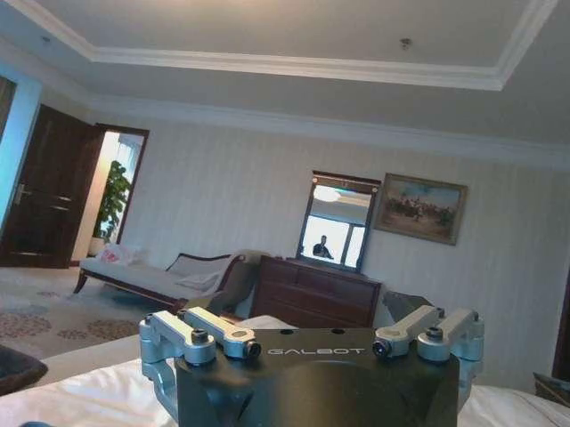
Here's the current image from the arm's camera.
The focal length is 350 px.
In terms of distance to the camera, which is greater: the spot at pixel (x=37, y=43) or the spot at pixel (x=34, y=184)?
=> spot at pixel (x=34, y=184)
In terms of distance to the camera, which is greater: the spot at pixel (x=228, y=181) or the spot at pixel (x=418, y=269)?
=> spot at pixel (x=228, y=181)
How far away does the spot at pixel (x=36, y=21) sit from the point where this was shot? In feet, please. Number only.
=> 10.4
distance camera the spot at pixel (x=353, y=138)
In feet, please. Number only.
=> 12.5
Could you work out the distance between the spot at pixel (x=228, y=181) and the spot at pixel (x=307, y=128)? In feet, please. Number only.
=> 3.7
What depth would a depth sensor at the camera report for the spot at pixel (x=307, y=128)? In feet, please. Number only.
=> 13.0
